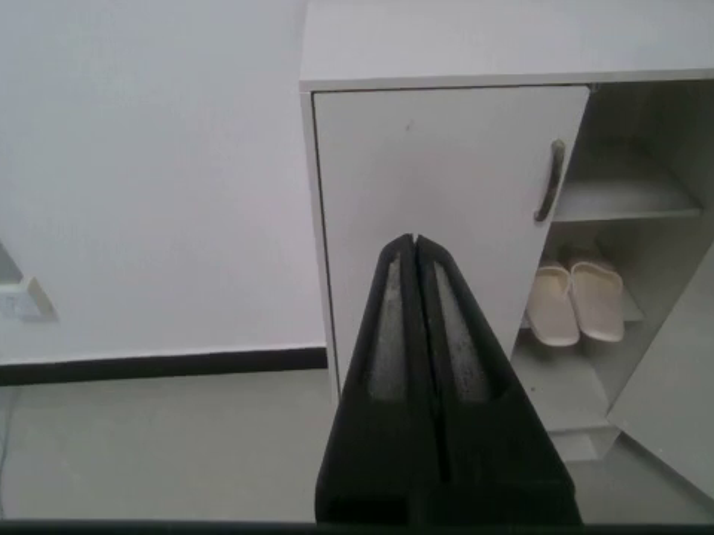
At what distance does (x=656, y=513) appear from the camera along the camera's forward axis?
30.08 inches

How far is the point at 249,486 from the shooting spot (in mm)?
812

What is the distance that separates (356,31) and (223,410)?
725 millimetres

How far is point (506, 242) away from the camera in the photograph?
0.464m

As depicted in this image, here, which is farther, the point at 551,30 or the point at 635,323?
the point at 635,323

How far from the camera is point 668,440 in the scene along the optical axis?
0.659 meters

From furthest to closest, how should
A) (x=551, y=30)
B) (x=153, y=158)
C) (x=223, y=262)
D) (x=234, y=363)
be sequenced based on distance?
(x=234, y=363)
(x=223, y=262)
(x=153, y=158)
(x=551, y=30)

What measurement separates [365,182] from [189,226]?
41.8 cm

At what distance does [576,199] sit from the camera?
554mm

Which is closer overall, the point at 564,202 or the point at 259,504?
the point at 564,202

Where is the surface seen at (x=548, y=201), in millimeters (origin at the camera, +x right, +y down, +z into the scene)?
(167, -58, 423)

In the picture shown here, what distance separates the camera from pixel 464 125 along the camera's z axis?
0.380m

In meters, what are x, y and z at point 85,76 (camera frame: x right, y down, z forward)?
(-0.320, -0.226, 0.590)

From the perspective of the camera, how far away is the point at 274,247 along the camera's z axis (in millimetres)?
770

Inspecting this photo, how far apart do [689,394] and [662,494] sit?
0.296 meters

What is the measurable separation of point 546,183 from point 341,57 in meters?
0.202

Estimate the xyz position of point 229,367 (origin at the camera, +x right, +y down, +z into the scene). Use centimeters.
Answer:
(-24.5, 19.4, 95.2)

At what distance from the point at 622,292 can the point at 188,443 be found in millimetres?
750

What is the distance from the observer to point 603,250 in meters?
0.753

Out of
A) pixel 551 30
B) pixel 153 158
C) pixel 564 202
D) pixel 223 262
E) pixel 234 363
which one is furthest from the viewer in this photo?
pixel 234 363

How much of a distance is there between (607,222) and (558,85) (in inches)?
17.45

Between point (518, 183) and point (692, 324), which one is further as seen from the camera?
point (692, 324)

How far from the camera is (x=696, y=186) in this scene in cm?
54.5
